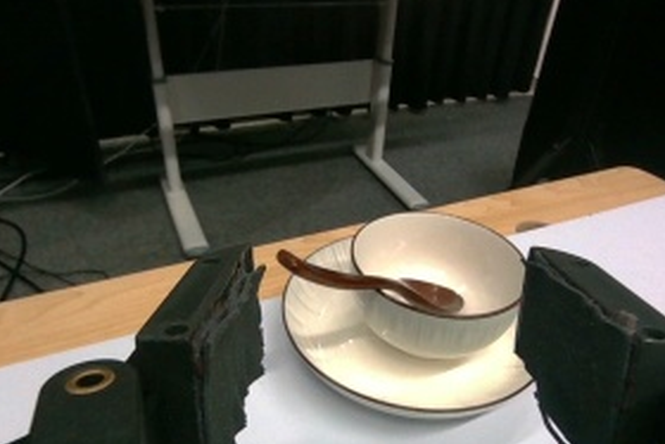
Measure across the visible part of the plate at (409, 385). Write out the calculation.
True span ≈ 14.8 cm
Opposite edges: (288, 333), (525, 386)
Apparent span = √((525 - 288)² + (386 - 333)²) = 243 px
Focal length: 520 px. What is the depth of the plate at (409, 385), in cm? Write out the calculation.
Depth = focal length · true span / apparent span = 520 · 14.8 / 243 = 31.7 cm
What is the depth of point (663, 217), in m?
0.537
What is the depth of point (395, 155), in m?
2.088
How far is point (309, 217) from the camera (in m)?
1.698
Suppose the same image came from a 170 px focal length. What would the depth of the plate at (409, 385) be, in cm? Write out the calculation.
Depth = focal length · true span / apparent span = 170 · 14.8 / 243 = 10.4 cm
